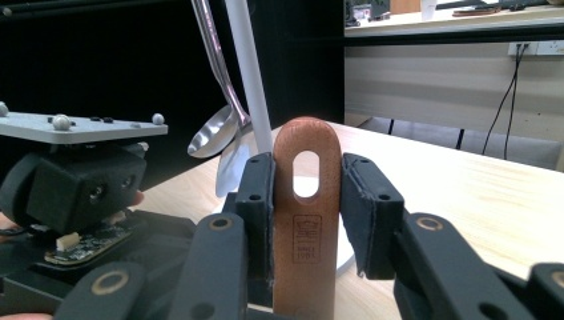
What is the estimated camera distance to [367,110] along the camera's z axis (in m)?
1.736

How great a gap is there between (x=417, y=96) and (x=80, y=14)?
55.84 inches

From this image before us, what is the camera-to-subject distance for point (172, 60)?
0.802m

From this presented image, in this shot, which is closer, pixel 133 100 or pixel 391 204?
pixel 391 204

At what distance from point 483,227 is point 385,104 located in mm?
1417

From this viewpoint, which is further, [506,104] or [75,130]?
[506,104]

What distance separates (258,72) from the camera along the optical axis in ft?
0.925

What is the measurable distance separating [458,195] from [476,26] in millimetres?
1080

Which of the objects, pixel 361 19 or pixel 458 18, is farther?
pixel 361 19

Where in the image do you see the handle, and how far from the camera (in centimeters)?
[306,226], 9.7 centimeters

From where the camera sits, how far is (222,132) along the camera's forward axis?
0.967 ft

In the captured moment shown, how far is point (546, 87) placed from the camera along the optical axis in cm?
109.7

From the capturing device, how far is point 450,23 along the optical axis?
118.7 cm

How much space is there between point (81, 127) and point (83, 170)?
0.062ft

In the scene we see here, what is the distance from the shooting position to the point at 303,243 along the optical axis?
9.8cm

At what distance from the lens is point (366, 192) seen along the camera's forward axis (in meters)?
0.078

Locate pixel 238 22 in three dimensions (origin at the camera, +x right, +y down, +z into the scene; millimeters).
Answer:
(-38, -122, 256)

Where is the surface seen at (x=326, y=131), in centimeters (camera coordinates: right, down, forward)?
(1.5, -0.9, 9.5)
